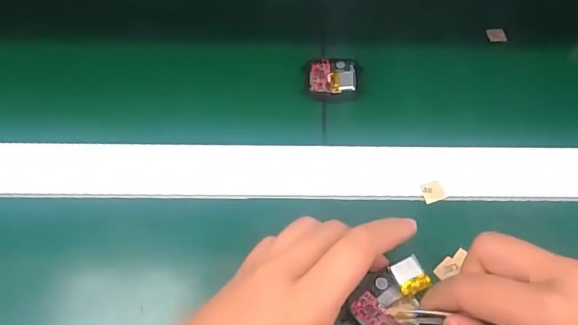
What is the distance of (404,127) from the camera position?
0.354m

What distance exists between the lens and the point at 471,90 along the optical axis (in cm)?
36.0

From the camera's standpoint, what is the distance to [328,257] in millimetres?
225

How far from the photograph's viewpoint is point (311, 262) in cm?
22.6

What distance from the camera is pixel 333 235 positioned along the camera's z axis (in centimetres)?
23.9

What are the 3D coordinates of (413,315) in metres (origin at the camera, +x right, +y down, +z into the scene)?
(0.074, 0.090, 0.266)

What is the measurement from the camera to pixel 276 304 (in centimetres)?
21.9

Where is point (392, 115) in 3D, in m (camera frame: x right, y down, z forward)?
(0.083, -0.037, 0.353)

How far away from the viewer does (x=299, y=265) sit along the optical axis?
0.744 feet

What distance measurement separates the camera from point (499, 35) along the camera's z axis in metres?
0.379

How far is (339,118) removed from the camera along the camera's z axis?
0.350m

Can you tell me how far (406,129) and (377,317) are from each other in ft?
0.496

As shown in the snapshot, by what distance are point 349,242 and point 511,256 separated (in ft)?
0.268

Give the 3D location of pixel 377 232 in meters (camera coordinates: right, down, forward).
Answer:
(0.047, 0.036, 0.235)
